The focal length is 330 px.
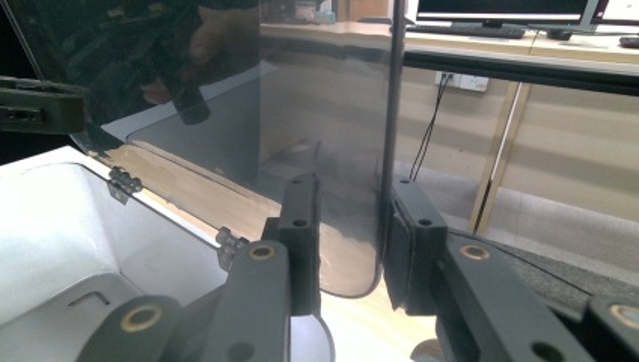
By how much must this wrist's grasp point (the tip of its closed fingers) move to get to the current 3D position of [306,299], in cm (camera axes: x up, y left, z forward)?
(-2.2, 1.2, -3.5)

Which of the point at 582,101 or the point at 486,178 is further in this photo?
the point at 486,178

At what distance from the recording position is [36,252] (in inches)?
8.85

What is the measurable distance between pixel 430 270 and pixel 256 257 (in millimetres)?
39

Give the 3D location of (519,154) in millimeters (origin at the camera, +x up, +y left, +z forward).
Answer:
(90, -703, 1141)

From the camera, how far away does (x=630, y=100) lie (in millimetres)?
916

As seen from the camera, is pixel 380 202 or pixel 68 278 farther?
pixel 68 278

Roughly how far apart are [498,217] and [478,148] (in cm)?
37.9

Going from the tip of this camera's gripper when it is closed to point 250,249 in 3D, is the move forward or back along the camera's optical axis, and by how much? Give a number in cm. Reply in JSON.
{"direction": "back", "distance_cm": 4.3}

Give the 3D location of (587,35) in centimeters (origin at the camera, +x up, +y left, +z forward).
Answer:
(50.4, -93.3, 113.1)

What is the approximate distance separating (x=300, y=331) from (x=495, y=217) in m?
1.488

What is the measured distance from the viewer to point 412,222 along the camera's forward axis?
0.244 feet

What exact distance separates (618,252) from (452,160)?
0.748 meters

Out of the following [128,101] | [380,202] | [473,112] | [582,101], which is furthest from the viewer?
[473,112]

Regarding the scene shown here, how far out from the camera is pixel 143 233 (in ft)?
0.640

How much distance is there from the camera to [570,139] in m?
1.036

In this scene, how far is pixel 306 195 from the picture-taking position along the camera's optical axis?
86mm

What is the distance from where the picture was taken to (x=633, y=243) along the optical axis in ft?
4.283

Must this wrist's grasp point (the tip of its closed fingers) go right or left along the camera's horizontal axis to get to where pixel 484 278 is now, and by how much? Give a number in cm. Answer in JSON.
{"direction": "right", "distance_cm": 2.2}

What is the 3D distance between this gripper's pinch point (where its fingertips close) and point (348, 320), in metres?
0.150

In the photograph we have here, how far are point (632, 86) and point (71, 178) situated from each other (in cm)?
89.8

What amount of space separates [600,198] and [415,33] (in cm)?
85.2

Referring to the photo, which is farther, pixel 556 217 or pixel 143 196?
pixel 556 217

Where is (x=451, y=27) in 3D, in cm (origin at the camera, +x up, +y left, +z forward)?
(61.3, -53.4, 131.0)

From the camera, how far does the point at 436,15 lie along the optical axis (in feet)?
4.625

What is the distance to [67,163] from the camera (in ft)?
0.717

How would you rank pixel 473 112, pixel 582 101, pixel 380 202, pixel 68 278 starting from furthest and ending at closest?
pixel 473 112 > pixel 582 101 > pixel 68 278 > pixel 380 202
